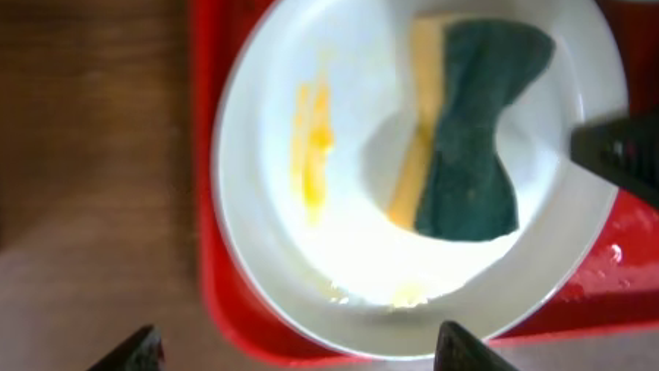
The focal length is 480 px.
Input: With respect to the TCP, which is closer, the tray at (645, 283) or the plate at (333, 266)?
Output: The plate
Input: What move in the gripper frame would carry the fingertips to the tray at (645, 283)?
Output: 194 mm right; 97 mm down; 144 mm forward
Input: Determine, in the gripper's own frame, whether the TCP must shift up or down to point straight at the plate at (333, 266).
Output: Down
